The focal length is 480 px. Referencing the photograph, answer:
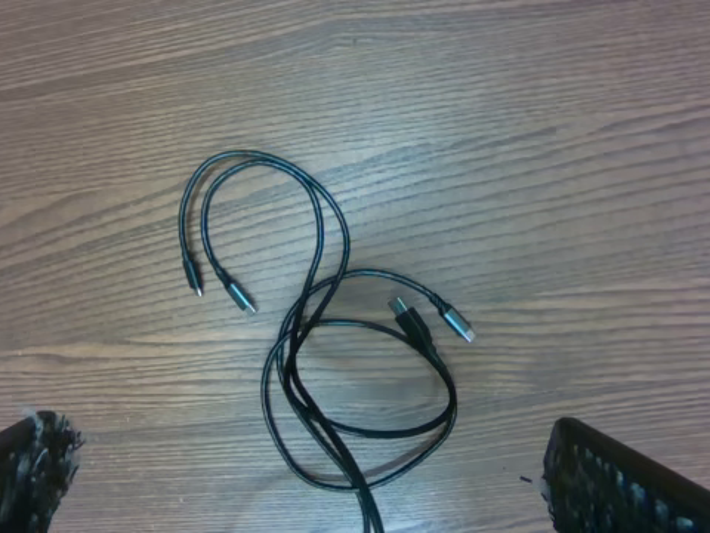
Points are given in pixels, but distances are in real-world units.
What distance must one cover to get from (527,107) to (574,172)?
0.191ft

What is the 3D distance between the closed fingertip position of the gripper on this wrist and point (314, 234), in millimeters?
275

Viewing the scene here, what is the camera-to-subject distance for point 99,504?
1.218 ft

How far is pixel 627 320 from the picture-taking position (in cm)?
36.2

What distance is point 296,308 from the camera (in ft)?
1.193

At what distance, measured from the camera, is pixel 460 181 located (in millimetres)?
360

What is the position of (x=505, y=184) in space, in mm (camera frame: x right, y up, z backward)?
(109, 60, -359)

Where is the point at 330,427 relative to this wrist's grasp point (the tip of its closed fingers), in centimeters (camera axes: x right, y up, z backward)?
(-1.1, -8.8, -27.3)

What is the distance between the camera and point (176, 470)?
37.0 cm

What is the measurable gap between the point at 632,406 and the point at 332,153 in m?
0.287

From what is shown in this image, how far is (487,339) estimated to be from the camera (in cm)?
36.4

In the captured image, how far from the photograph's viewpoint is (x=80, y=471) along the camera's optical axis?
370mm

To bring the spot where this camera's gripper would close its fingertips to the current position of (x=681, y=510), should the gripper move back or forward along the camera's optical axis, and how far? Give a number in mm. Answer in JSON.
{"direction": "back", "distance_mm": 29}

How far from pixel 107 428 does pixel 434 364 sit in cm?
26.3

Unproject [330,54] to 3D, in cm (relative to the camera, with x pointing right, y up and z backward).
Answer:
(-1.9, 15.9, -35.8)

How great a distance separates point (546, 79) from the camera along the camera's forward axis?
35.7cm

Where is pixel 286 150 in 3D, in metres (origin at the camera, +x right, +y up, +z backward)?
(-0.052, 0.088, -0.360)

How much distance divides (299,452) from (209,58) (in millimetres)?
311

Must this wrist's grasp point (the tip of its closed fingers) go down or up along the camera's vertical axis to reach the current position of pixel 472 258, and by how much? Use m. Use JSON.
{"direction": "up", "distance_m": 0.040}

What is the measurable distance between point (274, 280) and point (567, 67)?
0.264 m

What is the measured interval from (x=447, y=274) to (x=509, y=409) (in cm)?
11.0

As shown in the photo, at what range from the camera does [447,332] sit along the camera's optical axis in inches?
14.32
